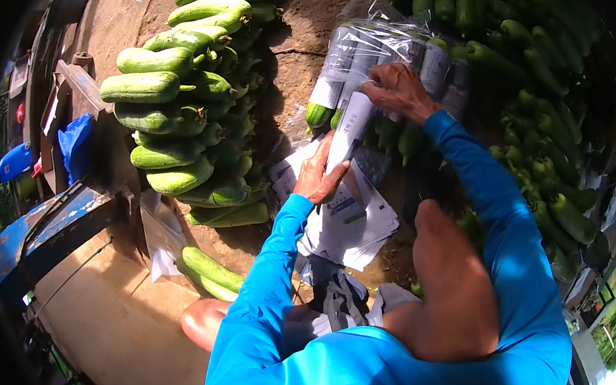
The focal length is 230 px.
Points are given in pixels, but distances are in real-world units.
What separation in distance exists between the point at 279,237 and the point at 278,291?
0.318ft

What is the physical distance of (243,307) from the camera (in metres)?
0.323

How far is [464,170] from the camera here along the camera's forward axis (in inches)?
10.53

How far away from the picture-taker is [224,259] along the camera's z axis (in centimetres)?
73.8

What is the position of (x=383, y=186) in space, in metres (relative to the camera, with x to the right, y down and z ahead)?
(0.197, -0.017, 0.568)

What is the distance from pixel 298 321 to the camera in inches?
19.00

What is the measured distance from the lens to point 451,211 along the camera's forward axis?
0.562 m

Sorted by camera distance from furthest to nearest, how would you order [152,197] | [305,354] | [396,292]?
1. [152,197]
2. [396,292]
3. [305,354]

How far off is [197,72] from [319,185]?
298mm

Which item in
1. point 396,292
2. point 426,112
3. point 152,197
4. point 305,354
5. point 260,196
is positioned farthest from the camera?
point 152,197

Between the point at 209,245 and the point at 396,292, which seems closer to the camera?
the point at 396,292

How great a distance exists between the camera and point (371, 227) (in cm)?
60.8

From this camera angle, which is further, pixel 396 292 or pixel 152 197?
pixel 152 197

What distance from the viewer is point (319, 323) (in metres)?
0.481

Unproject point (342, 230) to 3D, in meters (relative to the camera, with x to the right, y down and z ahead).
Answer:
(0.094, 0.107, 0.617)

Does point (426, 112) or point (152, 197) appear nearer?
point (426, 112)

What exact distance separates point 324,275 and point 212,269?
375mm

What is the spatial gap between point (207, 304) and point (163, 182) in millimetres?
301

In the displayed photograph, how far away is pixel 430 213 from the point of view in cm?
37.5

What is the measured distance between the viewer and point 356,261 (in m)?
0.657

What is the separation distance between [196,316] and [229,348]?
232mm

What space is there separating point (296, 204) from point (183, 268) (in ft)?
2.054

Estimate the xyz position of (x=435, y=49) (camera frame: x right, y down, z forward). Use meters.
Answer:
(0.256, -0.300, 0.341)
